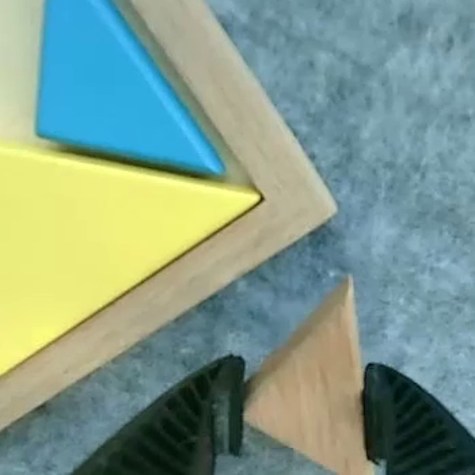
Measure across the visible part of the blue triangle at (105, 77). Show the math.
Actual span ~ 2.4 cm
Endpoints: (36, 125), (146, 49)
Apparent span = sqrt((146 - 36)**2 + (125 - 49)**2) = 134 px
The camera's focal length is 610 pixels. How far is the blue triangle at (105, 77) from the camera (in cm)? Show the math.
Distance from the camera = focal length * actual span / apparent span = 610 * 2.4 / 134 = 10.9 cm
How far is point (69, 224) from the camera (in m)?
0.116
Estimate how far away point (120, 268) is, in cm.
11.8
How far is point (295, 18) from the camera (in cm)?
11.4
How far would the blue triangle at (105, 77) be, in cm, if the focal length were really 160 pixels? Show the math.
Distance from the camera = focal length * actual span / apparent span = 160 * 2.4 / 134 = 2.9 cm
